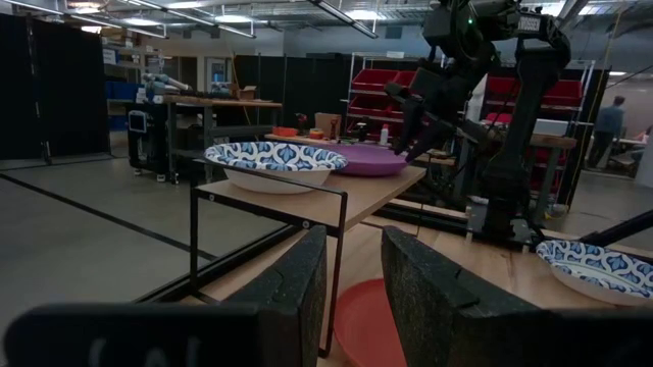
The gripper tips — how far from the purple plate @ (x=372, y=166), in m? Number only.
0.407
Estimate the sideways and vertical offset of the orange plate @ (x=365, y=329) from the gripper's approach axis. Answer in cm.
3.1 to the right, 22.7 down
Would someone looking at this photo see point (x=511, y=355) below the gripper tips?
yes
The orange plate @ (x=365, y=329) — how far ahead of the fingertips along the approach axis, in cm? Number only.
20.1
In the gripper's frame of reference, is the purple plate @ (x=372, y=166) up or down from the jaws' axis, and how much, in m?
0.090 down
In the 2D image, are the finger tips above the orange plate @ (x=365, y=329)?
yes
